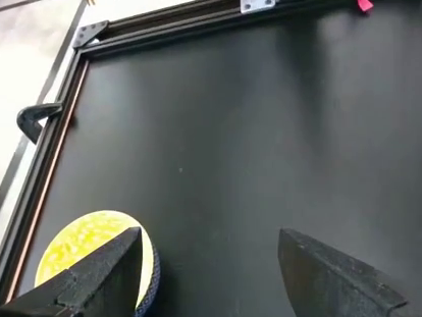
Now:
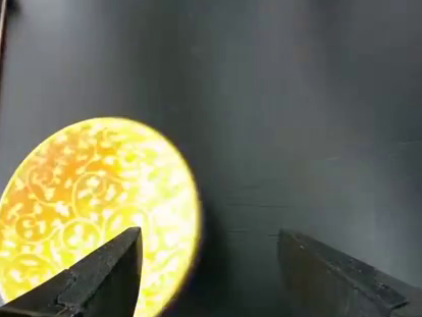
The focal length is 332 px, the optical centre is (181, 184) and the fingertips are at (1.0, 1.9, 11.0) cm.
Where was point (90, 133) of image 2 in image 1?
[104, 217]
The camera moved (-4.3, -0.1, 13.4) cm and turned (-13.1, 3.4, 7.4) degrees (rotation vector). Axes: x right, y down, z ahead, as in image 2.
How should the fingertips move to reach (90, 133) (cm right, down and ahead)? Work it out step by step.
In image 1: (104, 217)
Lens distortion: small, but the shift is too small to rely on once the turn is undone
Estimated depth: about 19.1 cm
Right of the camera = (x - centre x) * depth / focal length = (90 - 181) * 19.1 / 332 = -5.2 cm
Down from the camera = (y - centre y) * depth / focal length = (133 - 184) * 19.1 / 332 = -2.9 cm
Offset = (right, down, depth) - fingertips = (-5.2, -2.9, 19.1) - (1.0, 1.9, 11.0) = (-6.2, -4.8, 8.1) cm
Between the fingers? no
